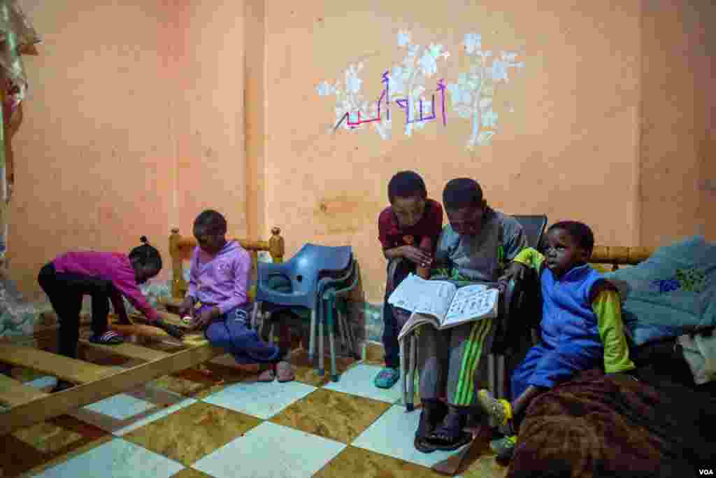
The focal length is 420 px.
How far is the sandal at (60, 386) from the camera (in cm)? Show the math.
Edges: (50, 391), (74, 383)
Physical size ≈ 12.4 cm
Apparent size = √((74 - 50)² + (391 - 383)²) = 25 px
Distance = focal length × physical size / apparent size = 420 × 12.4 / 25 = 208.3 cm
